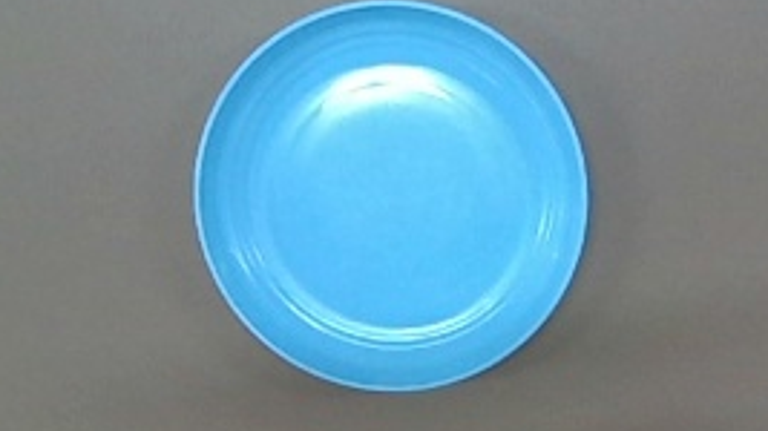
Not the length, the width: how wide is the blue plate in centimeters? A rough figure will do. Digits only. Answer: 20
